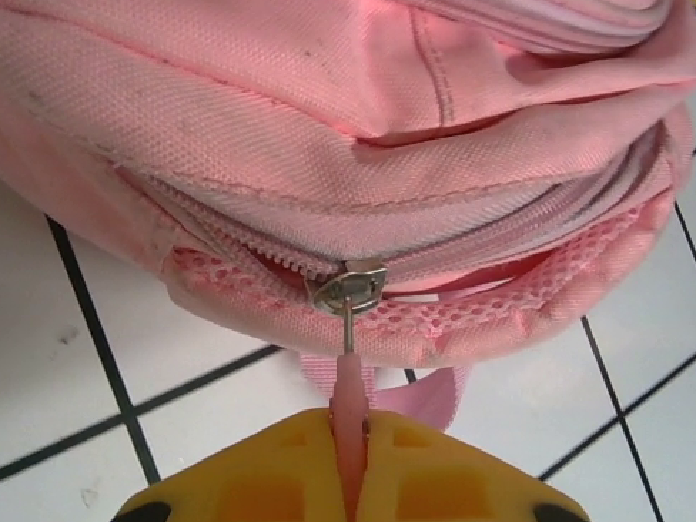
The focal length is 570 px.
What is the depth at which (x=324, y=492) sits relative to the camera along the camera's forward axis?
0.067 metres

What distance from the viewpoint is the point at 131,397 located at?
17.7 centimetres

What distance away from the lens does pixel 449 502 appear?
0.240ft

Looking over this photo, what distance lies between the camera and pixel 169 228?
4.15 inches

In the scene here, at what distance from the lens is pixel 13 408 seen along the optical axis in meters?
0.161

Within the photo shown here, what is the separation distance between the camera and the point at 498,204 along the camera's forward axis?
0.354 ft

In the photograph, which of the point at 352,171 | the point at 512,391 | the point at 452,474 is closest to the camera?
the point at 452,474

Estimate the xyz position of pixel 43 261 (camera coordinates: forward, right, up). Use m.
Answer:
(0.170, -0.093, 0.000)

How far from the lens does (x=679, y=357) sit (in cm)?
29.9

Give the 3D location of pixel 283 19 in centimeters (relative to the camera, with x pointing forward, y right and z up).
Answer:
(9.6, -1.1, 4.2)

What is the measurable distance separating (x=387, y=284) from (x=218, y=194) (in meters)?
0.039

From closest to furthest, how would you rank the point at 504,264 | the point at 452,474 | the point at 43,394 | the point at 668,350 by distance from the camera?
1. the point at 452,474
2. the point at 504,264
3. the point at 43,394
4. the point at 668,350

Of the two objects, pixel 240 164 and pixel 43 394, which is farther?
pixel 43 394

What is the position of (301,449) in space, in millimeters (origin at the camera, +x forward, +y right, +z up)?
(80, -7, -27)

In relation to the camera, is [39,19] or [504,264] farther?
[504,264]

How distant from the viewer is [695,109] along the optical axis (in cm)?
34.1

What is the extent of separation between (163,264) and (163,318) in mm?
76

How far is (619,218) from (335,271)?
0.252 ft

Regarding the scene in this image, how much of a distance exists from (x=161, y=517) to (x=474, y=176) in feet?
0.239

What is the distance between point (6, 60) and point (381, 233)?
6.6cm

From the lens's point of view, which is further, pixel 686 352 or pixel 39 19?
pixel 686 352

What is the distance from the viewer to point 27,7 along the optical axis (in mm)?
82
